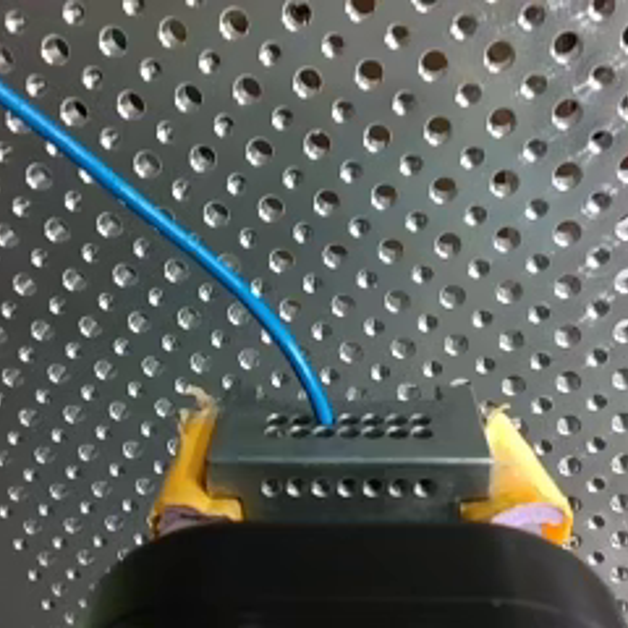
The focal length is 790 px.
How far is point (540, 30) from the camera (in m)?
0.238
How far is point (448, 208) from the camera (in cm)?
26.9
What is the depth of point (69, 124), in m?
0.269
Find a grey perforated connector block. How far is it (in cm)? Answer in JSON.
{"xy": [383, 467], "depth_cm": 11.9}
